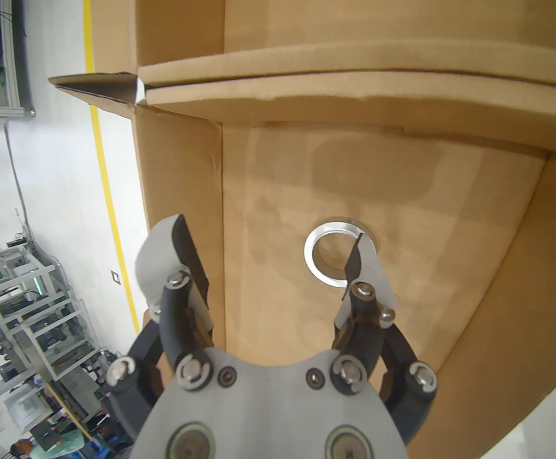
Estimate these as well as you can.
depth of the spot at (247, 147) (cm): 16
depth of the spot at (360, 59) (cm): 6
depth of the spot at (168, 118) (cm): 14
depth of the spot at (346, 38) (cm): 11
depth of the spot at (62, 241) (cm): 226
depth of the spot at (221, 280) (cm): 23
